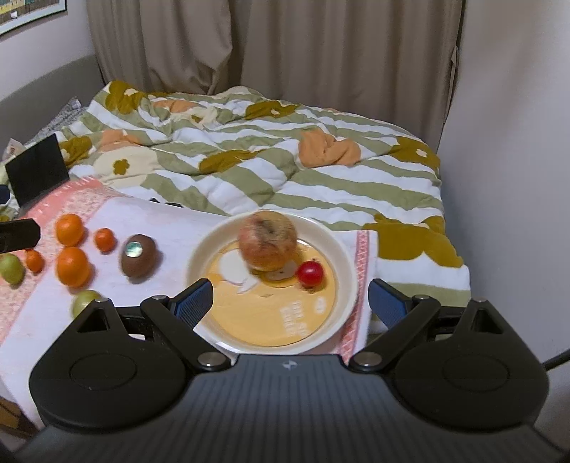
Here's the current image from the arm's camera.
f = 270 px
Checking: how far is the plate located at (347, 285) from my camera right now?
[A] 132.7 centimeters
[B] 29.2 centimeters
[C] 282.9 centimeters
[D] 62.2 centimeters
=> [B]
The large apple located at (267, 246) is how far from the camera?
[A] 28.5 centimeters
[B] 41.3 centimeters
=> [A]
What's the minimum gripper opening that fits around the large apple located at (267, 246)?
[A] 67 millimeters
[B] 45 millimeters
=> [A]
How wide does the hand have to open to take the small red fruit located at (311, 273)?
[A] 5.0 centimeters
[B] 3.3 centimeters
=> [B]
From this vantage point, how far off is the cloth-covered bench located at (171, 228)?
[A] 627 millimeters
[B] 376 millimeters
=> [B]
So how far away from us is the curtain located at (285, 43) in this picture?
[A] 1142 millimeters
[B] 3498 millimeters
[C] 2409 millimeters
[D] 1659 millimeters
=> [A]
